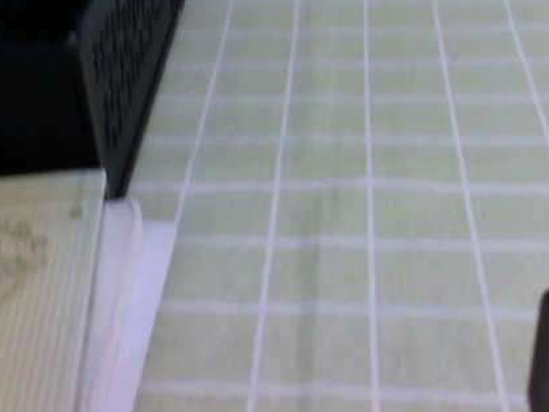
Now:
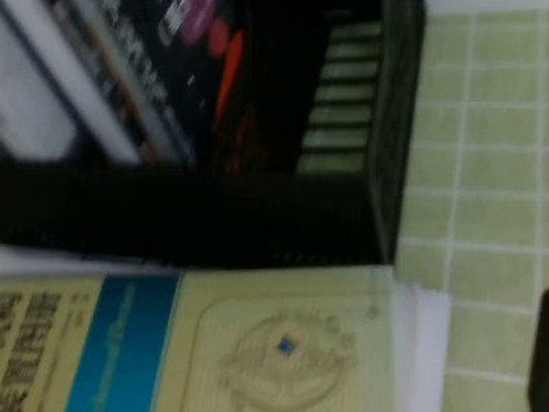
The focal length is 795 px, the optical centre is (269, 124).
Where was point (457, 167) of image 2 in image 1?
[202, 116]
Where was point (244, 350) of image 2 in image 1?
out of view
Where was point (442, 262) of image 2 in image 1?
[176, 200]
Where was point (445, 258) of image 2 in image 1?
[179, 196]
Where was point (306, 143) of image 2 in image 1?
hidden
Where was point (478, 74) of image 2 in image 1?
[232, 40]
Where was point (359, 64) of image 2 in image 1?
hidden
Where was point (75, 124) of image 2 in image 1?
out of view
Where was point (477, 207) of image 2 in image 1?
[218, 151]
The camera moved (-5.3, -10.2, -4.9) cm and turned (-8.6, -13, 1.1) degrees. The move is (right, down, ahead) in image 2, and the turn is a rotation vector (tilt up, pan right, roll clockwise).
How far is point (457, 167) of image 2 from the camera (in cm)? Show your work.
Match in image 1: (202, 116)
Lens distortion: small
Corrected for the turn = (202, 116) rotated by (8.6, 13, -1.1) degrees = (383, -6)
Shift in y = -6 - 167 = -173 px
Pixels from centre = -6 - 124 = -130 px
Depth = (focal length * move down - pixels from centre * move ahead) / shift = (795 * (-10.2) - (-130) * (-4.9)) / (-173) = (-8109 - 637) / (-173) = -8746 / (-173) = 50.6 cm
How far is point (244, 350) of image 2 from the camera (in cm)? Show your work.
Match in image 1: out of view, so can't triangulate
Estimated depth ~ 38.4 cm
